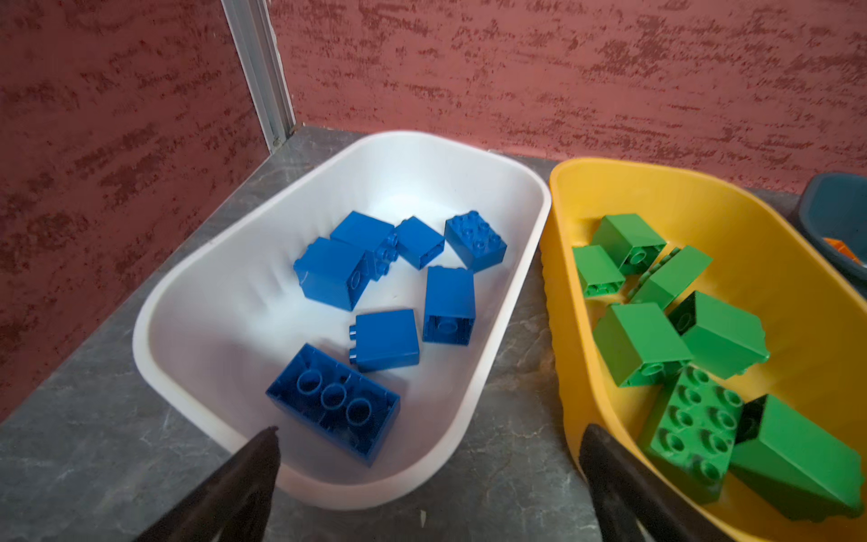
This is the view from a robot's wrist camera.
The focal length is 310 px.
how far till the fingertips are even with the green lego @ <691, 427>
Answer in centimetres. A rough figure will do.
5 cm or so.

how far left-right is the green lego @ <691, 427> relative to the hand
Answer in centimetres. A rough figure will do.
From here, 14 cm to the right.

Would the hand remain short of the white tub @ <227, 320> following a 17 cm forward move along its axis? Reply YES or NO.
NO

Tool tip moves 4 cm along its heading. Still short of the blue lego brick @ <449, 298> afterwards? Reply YES or NO.
YES

does the gripper's pointing line pass within 1 cm of the blue lego brick @ <449, 298>
Reply YES or NO.
NO

